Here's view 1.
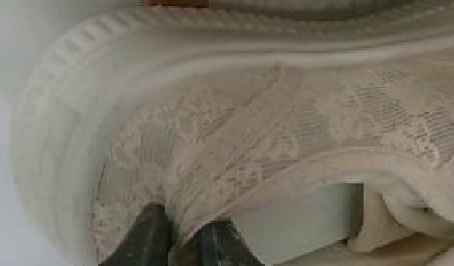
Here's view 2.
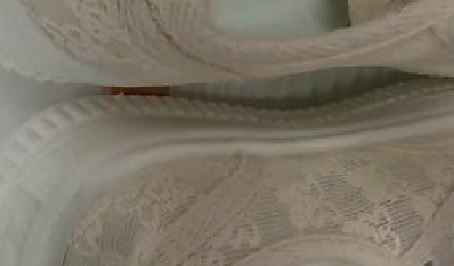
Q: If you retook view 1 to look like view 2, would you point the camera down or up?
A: up
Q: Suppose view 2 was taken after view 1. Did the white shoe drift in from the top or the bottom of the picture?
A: the top
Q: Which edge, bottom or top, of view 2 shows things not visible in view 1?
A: top
